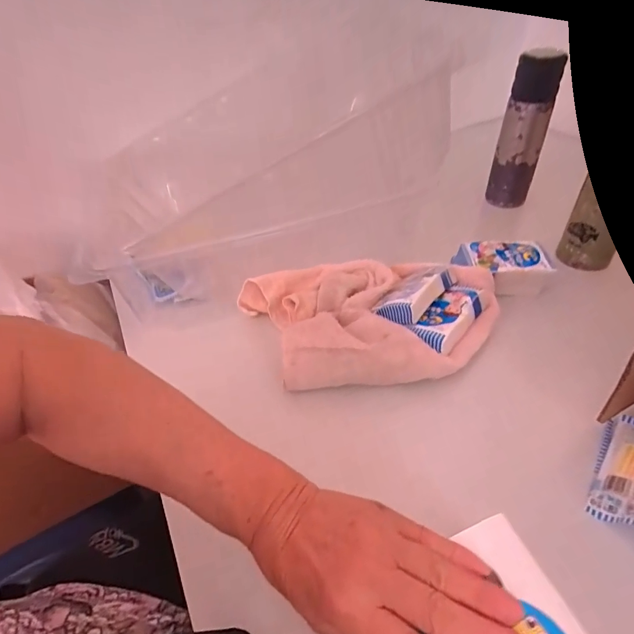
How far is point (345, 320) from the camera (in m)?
0.441
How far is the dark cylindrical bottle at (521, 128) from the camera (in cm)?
62.7
